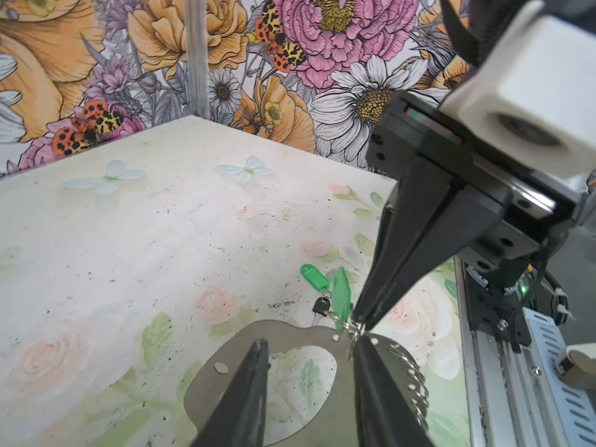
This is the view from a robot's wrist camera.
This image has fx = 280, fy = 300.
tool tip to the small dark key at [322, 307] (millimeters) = 266
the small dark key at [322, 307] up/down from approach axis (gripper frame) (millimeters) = down by 185
